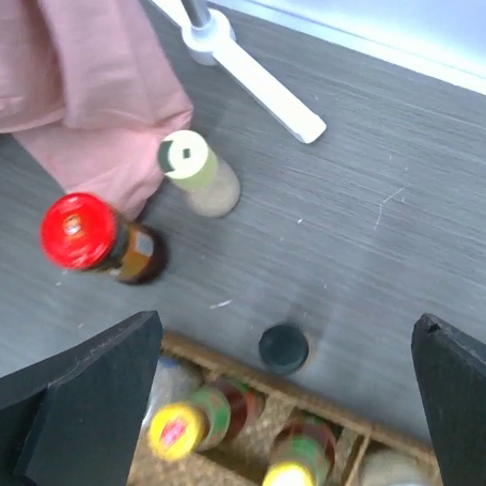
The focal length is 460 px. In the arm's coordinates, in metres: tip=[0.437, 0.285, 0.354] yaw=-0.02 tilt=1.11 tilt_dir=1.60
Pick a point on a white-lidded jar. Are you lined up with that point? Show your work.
White-lidded jar: at (198, 171)
Where the gripper would land if lowered straight down: (321, 354)
Offset right in the picture ≈ -0.102 m
Offset up in the picture ≈ 0.156 m
Picture right, in the arm's axes = (cos(yaw), sin(yaw)) = (cos(-0.02), sin(-0.02)) = (1.000, -0.020)
Picture up, in the arm's axes = (-sin(yaw), cos(yaw)) = (0.020, 1.000)
Move = offset right × picture right + offset up × picture up = -0.102 × (1.000, -0.020) + 0.156 × (0.020, 1.000) = (-0.099, 0.158) m
Target = tip + move = (0.437, 0.285) + (-0.099, 0.158) = (0.338, 0.443) m
Distance to move = √((-0.099)² + 0.158²) = 0.186 m
Lined up (within 0.02 m)? 0.186 ≥ 0.02, so no
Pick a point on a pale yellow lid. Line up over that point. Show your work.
Pale yellow lid: at (178, 421)
Where the gripper would land if lowered straight down: (321, 354)
Offset right in the picture ≈ -0.083 m
Offset up in the picture ≈ -0.048 m
Picture right, in the arm's axes = (cos(yaw), sin(yaw)) = (cos(-0.02), sin(-0.02)) = (1.000, -0.020)
Picture up, in the arm's axes = (-sin(yaw), cos(yaw)) = (0.020, 1.000)
Move = offset right × picture right + offset up × picture up = -0.083 × (1.000, -0.020) + (-0.048) × (0.020, 1.000) = (-0.084, -0.046) m
Target = tip + move = (0.437, 0.285) + (-0.084, -0.046) = (0.353, 0.239) m
Distance to move = √((-0.084)² + (-0.046)²) = 0.096 m
Lined up to begin with (within 0.02 m)? 0.096 ≥ 0.02, so no
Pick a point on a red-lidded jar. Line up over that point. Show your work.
Red-lidded jar: at (94, 243)
Where the gripper would land if lowered straight down: (321, 354)
Offset right in the picture ≈ -0.179 m
Offset up in the picture ≈ 0.085 m
Picture right, in the arm's axes = (cos(yaw), sin(yaw)) = (cos(-0.02), sin(-0.02)) = (1.000, -0.020)
Picture up, in the arm's axes = (-sin(yaw), cos(yaw)) = (0.020, 1.000)
Move = offset right × picture right + offset up × picture up = -0.179 × (1.000, -0.020) + 0.085 × (0.020, 1.000) = (-0.177, 0.089) m
Target = tip + move = (0.437, 0.285) + (-0.177, 0.089) = (0.260, 0.374) m
Distance to move = √((-0.177)² + 0.089²) = 0.198 m
Lined up to begin with (within 0.02 m)? 0.198 ≥ 0.02, so no
